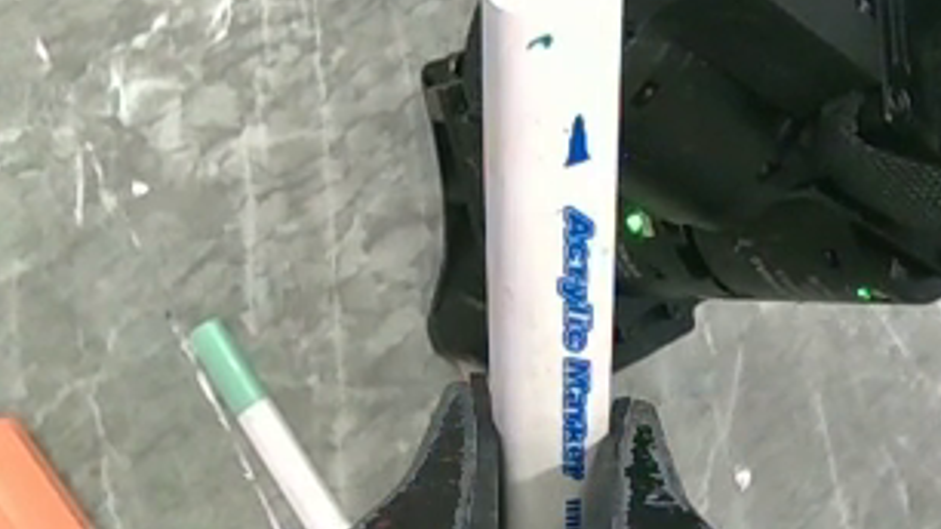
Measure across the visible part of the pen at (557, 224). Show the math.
Real span ~ 1.2 cm
Edges: (487, 224), (616, 224)
Span in pixels = 616 - 487 = 129 px
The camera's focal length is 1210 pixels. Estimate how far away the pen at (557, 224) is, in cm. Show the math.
Distance from the camera = focal length * real span / span in pixels = 1210 * 1.2 / 129 = 11.3 cm
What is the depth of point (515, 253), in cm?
11.2
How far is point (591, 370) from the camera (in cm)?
12.1
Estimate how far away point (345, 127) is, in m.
0.441
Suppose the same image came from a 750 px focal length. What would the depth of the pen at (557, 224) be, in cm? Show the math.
Distance from the camera = focal length * real span / span in pixels = 750 * 1.2 / 129 = 7.0 cm
